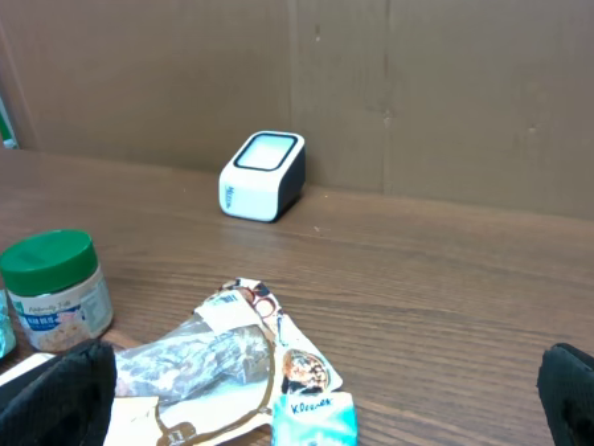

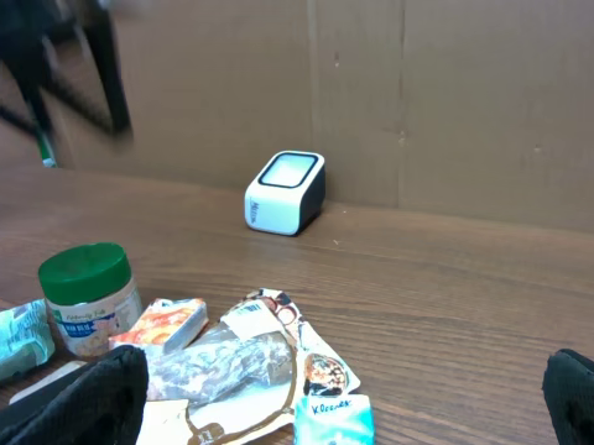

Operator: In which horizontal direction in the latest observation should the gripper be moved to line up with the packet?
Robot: left
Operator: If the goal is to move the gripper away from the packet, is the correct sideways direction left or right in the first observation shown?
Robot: right
